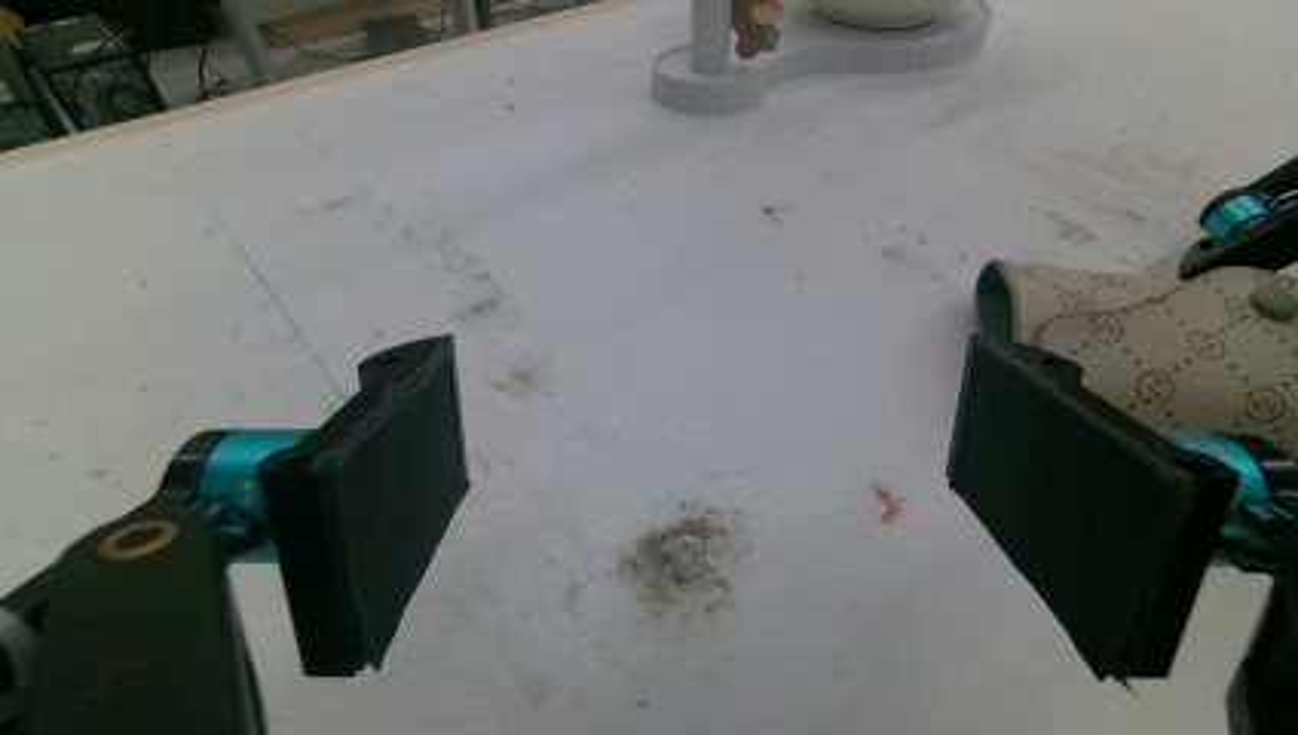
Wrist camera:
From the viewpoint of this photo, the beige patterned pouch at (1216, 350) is 16.9 centimetres away.
